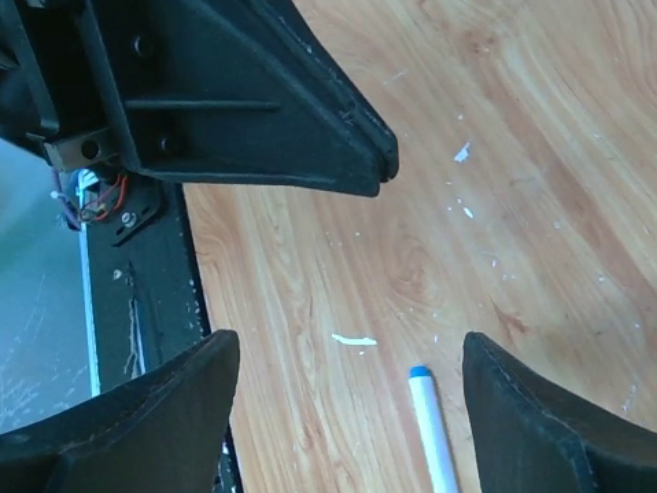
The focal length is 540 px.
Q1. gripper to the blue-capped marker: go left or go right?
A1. Right

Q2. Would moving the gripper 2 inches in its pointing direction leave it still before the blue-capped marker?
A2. No

